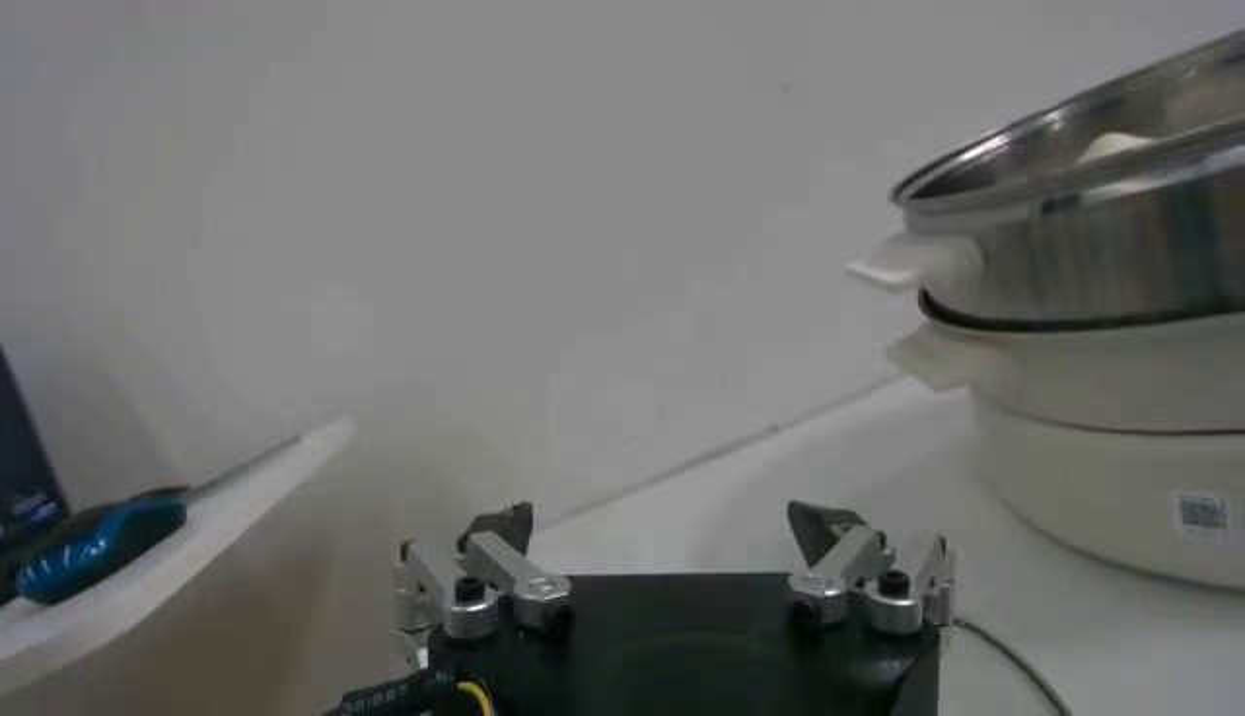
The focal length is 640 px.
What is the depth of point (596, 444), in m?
0.700
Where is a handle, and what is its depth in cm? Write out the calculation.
Position in the image: (915, 261)
Edge pixels: (854, 261), (981, 261)
Span in the image = 981 − 854 = 127 px
Actual span ≈ 7.0 cm
Distance = focal length × actual span ÷ span in the image = 640 × 7.0 ÷ 127 = 35.3 cm
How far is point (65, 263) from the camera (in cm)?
65.6
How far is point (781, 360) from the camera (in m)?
0.678
